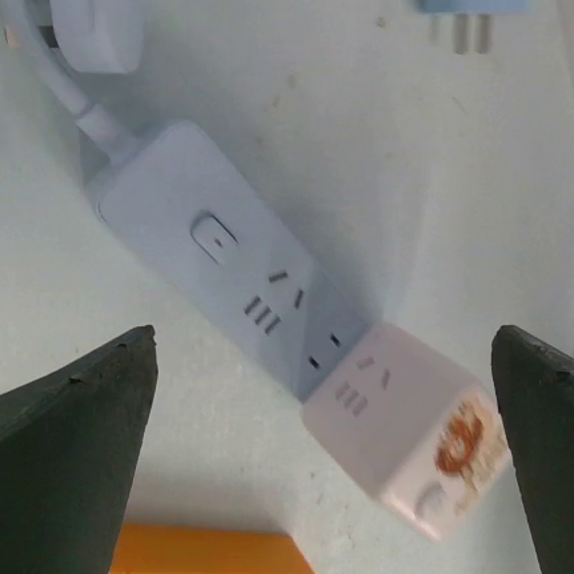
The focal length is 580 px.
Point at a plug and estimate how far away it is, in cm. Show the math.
Position in the image: (401, 414)
Endpoints: (340, 364), (485, 491)
Size in the image = sqrt((485 - 340)^2 + (491 - 364)^2) = 193 px
Real size: about 7.5 cm
Depth = focal length * real size / size in the image = 580 * 7.5 / 193 = 22.5 cm
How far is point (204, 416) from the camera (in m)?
0.250
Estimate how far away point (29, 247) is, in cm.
19.3
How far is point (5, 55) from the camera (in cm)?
17.3
